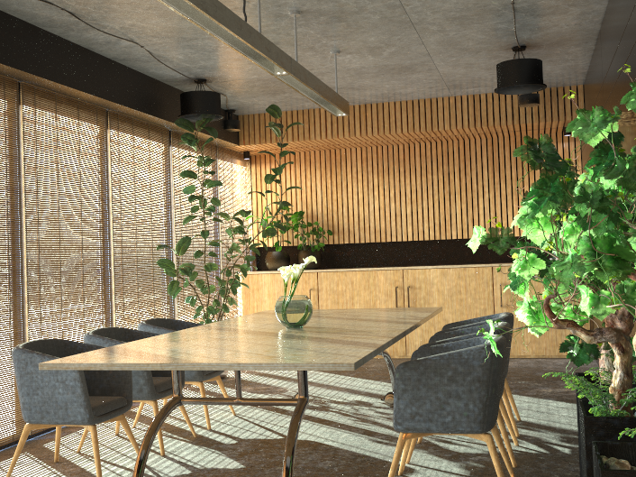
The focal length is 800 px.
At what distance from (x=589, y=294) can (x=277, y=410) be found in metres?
5.56

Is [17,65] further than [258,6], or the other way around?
[17,65]

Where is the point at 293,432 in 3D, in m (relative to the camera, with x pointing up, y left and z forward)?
(-1.09, 0.14, 4.51)

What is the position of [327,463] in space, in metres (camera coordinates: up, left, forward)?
(-1.59, -0.07, 5.69)

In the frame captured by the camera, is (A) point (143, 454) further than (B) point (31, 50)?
No

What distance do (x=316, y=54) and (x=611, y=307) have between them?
6.03 metres

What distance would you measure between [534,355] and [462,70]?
4.05m

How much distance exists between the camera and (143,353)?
15.6ft

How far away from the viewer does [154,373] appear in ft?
22.0

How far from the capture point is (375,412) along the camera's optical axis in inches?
293

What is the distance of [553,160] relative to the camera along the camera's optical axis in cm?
224

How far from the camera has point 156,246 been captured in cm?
921

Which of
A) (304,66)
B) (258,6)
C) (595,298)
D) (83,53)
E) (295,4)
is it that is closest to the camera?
(595,298)

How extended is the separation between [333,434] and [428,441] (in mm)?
817

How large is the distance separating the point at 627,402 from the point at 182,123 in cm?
681

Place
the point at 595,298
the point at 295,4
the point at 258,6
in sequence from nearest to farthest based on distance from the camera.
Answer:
the point at 595,298
the point at 258,6
the point at 295,4

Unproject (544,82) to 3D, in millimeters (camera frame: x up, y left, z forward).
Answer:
(1917, -2787, 9825)

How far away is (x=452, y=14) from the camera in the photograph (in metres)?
6.85

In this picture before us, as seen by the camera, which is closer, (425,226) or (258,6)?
(258,6)

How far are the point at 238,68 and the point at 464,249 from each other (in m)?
4.82

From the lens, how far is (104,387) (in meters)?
5.84

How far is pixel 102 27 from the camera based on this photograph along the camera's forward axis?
6.82 m

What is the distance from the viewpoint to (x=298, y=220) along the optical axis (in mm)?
11767
